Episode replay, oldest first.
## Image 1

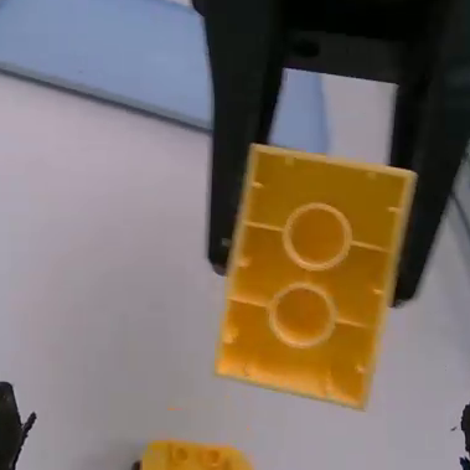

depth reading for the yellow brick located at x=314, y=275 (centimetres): 9.8
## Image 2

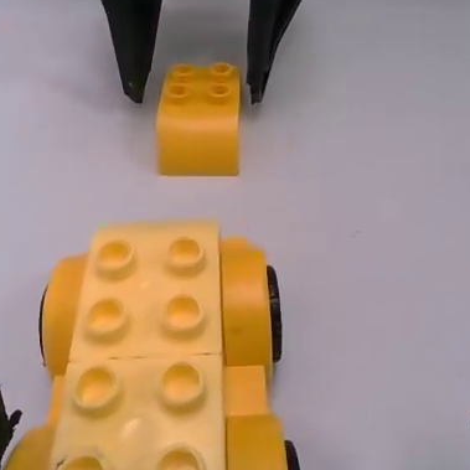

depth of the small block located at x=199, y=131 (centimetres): 18.4
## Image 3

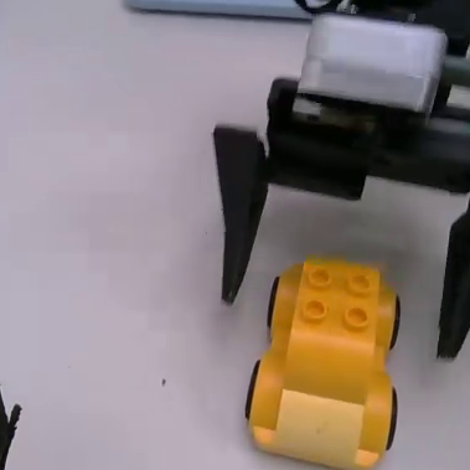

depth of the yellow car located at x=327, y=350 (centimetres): 18.6
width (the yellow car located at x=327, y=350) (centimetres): 5.0
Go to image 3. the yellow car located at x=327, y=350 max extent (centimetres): 8.5
